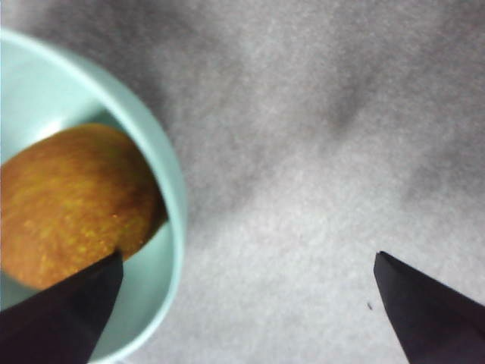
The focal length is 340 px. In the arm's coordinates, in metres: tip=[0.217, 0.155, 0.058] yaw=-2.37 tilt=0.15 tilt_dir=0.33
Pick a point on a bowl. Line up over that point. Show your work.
Bowl: pixel (54, 90)
Going straight down, the gripper lands at: (261, 220)
Offset right in the picture ≈ -0.086 m
Offset up in the picture ≈ 0.057 m
Picture right, in the arm's axes = (cos(yaw), sin(yaw)) = (cos(-2.37), sin(-2.37)) = (-0.717, -0.697)
Picture up, in the arm's axes = (-sin(yaw), cos(yaw)) = (0.697, -0.717)
Move = offset right · picture right + offset up · picture up = -0.086 · (-0.717, -0.697) + 0.057 · (0.697, -0.717) = (0.101, 0.019) m
New position = tip + move = (0.217, 0.155) + (0.101, 0.019) = (0.318, 0.174) m
Distance to move = √(0.101² + 0.019²) = 0.103 m
Lined up to begin with (within 0.02 m)? 0.103 ≥ 0.02, so no
